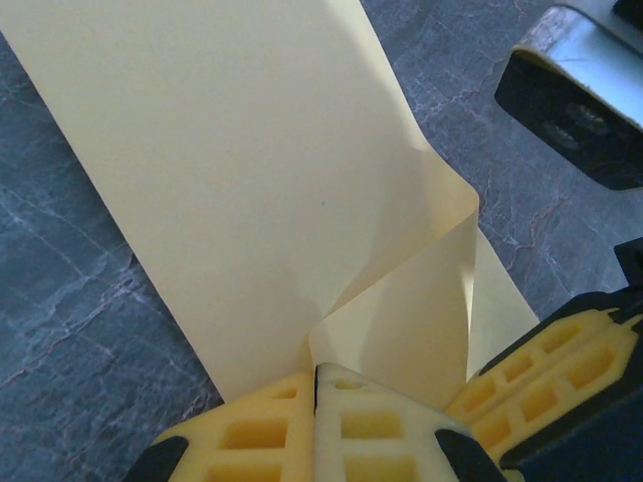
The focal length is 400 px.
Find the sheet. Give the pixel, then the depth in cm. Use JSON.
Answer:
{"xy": [230, 170], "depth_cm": 10.2}

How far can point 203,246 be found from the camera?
0.309ft

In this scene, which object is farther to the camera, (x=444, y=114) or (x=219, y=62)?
(x=444, y=114)

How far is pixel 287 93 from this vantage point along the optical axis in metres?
0.115

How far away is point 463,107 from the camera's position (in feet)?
0.481

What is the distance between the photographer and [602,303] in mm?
95

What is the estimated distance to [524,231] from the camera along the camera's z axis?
0.142m

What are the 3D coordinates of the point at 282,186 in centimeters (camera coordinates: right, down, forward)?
(-0.9, -1.5, 10.7)

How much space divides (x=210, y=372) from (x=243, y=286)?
0.021 meters

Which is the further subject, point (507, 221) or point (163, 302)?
point (507, 221)

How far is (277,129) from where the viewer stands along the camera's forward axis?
11.0 cm

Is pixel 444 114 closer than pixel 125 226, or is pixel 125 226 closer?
pixel 125 226

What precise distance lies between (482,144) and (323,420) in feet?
0.393

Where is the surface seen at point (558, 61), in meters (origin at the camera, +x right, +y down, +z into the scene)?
(0.048, -0.036, 0.078)

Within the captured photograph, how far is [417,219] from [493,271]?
0.033 meters

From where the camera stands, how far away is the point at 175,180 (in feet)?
0.313

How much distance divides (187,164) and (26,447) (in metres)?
0.066

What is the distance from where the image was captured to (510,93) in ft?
0.332
